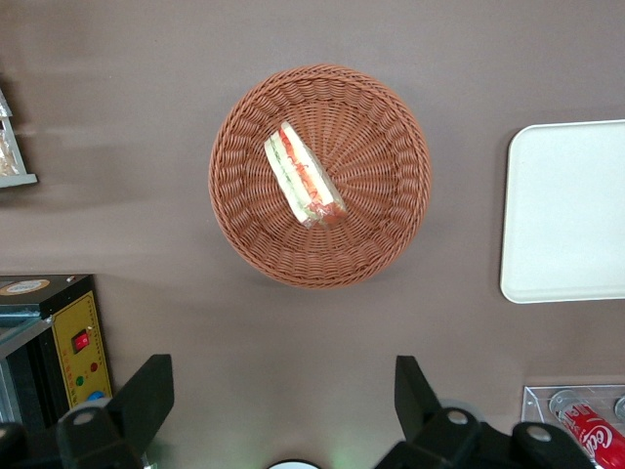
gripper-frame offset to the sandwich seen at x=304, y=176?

right: 0.1 cm, up: 7.8 cm and forward: 30.6 cm

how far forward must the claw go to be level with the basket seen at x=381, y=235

approximately 38.5 cm

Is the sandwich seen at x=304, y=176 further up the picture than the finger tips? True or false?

true

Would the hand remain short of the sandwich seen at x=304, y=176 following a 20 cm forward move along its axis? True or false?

true

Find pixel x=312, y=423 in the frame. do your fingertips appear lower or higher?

higher

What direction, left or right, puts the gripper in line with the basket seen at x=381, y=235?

right

